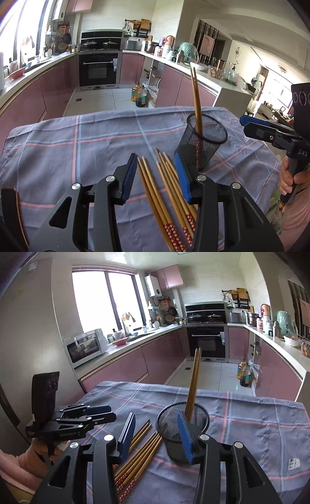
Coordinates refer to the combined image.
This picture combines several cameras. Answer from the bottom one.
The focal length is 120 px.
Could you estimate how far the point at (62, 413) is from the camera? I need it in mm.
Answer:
176
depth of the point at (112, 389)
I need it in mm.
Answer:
521
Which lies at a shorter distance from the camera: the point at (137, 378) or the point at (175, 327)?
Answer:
point at (137, 378)
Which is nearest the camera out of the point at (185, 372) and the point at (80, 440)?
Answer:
point at (80, 440)
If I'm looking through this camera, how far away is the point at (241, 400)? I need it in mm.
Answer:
281
